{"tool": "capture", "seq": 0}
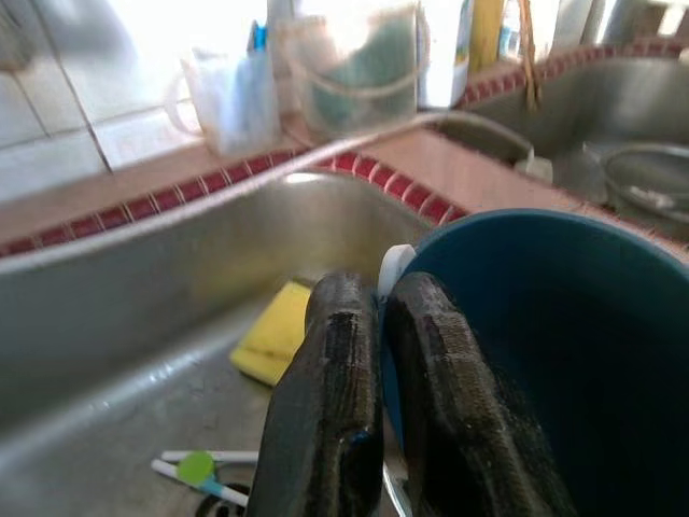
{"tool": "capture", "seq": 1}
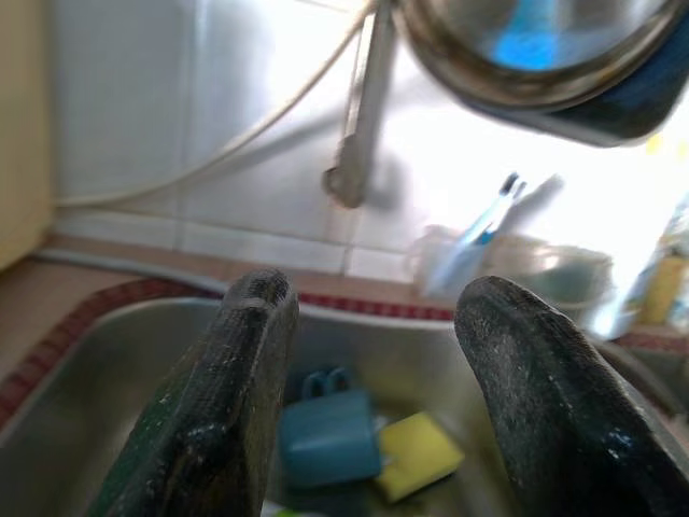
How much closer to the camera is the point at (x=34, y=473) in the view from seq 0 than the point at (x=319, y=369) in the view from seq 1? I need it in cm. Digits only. 13.9
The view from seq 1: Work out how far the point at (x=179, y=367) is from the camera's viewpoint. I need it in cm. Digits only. 6.5
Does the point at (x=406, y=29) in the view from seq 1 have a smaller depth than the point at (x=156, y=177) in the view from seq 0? no
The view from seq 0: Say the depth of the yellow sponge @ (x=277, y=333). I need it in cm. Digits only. 37.6
